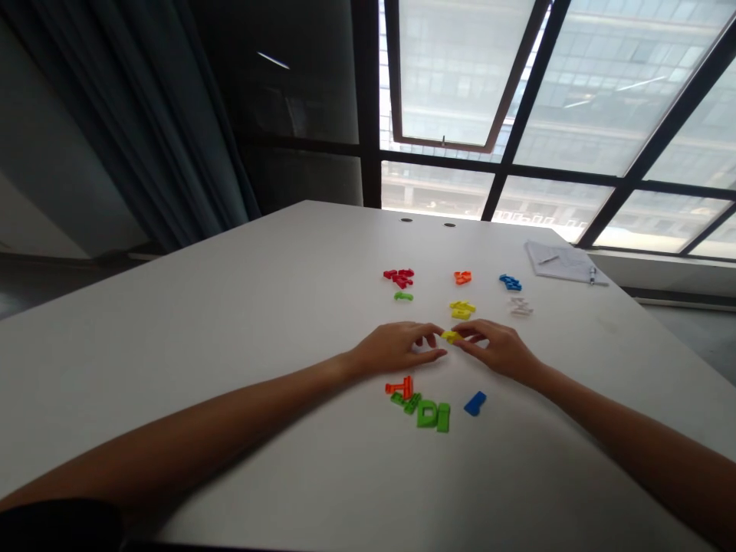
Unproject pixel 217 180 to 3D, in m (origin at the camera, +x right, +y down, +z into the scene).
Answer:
(-0.849, -0.757, 1.725)

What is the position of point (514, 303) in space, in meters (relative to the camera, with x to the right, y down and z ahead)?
(0.338, 0.087, 0.494)

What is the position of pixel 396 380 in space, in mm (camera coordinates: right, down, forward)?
(44, 204, 356)

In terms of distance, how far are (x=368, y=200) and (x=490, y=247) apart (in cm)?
118.7

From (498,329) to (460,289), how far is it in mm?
280

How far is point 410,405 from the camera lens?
0.32 metres

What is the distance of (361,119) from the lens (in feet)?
4.55

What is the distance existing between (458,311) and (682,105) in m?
1.85

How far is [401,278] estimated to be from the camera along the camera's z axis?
59.8cm

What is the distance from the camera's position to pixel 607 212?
1.27m

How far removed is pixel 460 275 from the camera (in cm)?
61.1

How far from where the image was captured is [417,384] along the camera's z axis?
35.3cm

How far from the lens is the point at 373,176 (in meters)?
1.57

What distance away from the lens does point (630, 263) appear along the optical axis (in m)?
1.23

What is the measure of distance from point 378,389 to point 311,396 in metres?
0.09

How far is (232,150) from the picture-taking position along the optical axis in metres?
1.63
